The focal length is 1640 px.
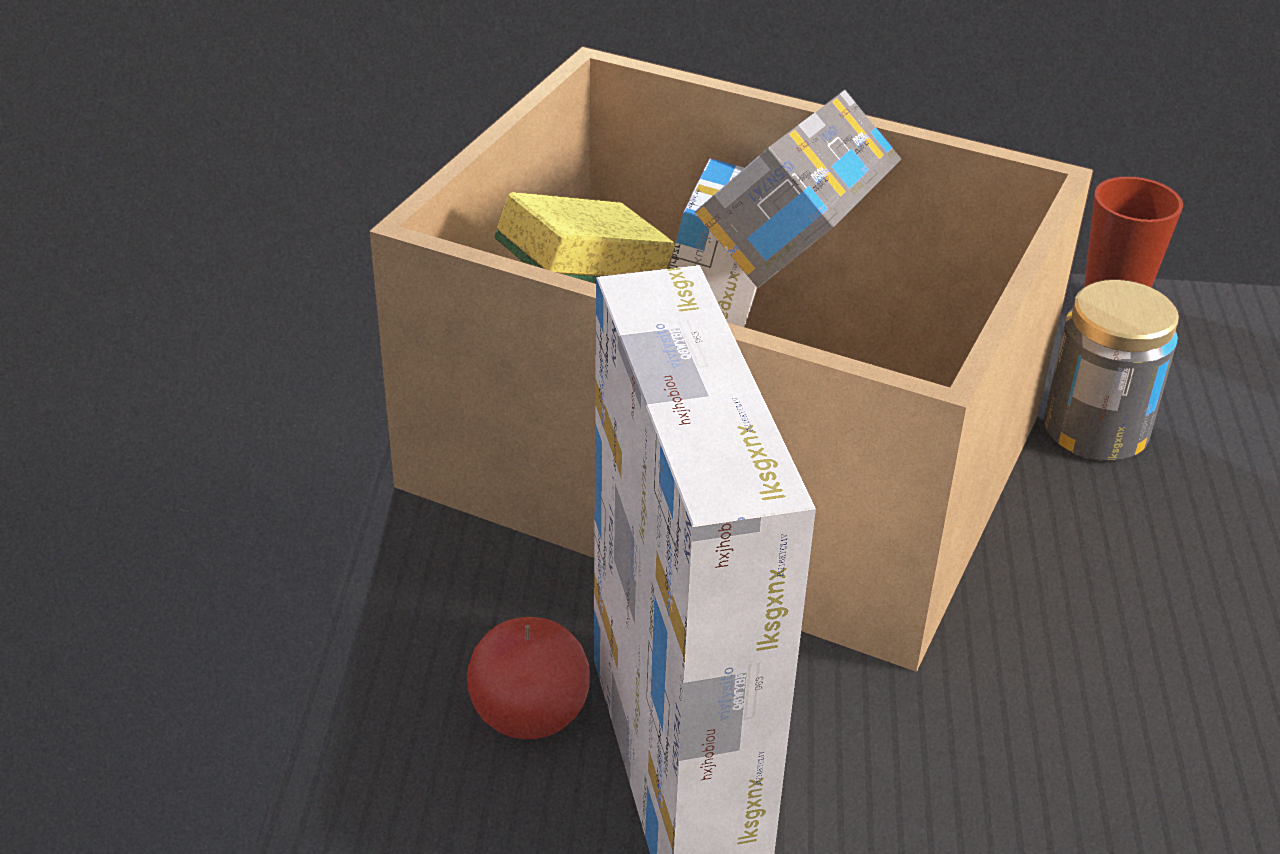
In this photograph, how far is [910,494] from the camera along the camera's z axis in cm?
98.9

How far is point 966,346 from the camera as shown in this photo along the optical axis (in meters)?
1.259

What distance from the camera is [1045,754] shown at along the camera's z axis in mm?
1021

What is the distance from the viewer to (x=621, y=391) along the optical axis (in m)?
0.856

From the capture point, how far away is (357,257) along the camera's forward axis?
2.571 meters

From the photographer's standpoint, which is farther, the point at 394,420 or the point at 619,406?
the point at 394,420

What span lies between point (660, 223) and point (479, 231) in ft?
0.649

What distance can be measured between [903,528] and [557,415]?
0.786 feet

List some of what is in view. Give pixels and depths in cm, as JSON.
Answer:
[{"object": "cup", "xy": [1129, 237], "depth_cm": 131.5}, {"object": "box", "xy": [798, 188], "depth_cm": 102.6}]

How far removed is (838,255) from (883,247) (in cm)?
3.9

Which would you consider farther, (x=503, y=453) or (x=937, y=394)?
(x=503, y=453)

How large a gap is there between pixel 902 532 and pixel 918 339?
30.3 cm

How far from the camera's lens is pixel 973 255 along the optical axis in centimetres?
121.1

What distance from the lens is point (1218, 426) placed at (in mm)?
1279

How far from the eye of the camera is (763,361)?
38.58 inches

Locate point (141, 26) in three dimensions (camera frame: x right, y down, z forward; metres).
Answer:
(-0.965, -0.775, 3.181)

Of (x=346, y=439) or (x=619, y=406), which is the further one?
(x=346, y=439)

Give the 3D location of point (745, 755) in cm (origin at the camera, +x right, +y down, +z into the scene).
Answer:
(5.4, 16.9, 84.3)
